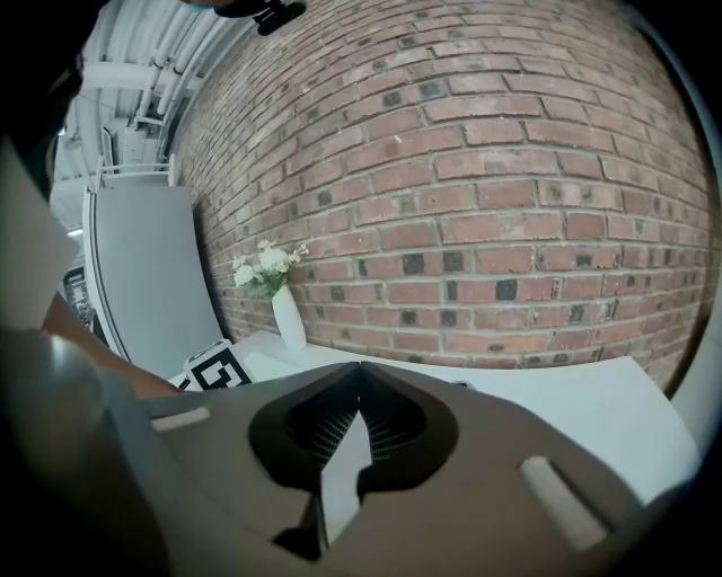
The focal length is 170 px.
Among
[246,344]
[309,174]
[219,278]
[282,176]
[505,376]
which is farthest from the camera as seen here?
[219,278]

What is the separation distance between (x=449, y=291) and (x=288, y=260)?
0.371 metres

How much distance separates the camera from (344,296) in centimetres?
42.0

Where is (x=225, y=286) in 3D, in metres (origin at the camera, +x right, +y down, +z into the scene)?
(-0.678, 0.014, 0.723)

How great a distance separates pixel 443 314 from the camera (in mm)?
327

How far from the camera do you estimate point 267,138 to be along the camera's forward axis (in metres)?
0.386

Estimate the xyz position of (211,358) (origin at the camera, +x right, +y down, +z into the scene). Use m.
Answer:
(-0.166, 0.084, 0.145)

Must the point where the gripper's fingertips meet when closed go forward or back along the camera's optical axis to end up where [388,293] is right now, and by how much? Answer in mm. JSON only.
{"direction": "forward", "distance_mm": 261}

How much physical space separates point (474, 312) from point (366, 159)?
37.9cm

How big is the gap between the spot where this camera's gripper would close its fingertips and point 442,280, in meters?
0.270

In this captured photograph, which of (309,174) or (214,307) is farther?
(214,307)

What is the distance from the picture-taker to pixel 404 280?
0.344 metres

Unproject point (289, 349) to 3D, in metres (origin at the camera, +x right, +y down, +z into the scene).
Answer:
(-0.226, 0.210, 0.500)

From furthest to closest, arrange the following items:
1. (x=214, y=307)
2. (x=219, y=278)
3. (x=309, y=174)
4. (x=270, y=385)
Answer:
(x=214, y=307), (x=219, y=278), (x=309, y=174), (x=270, y=385)

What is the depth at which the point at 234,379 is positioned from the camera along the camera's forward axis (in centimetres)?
15.1

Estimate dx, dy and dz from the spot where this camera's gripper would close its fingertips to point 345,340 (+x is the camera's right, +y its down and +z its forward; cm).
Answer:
(-3.4, 10.6, 35.3)

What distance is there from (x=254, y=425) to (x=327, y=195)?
40.9 centimetres

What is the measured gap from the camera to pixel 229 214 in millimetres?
558

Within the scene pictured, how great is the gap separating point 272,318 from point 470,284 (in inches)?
24.83

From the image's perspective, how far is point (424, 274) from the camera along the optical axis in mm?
324

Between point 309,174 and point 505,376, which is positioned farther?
point 309,174

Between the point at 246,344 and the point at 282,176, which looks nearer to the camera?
the point at 282,176

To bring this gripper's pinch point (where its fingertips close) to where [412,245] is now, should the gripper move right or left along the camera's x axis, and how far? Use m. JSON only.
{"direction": "right", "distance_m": 0.107}

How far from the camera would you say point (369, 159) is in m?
0.301

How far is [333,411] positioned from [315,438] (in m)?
0.017

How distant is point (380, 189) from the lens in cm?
31.2

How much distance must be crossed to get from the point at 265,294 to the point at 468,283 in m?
0.493
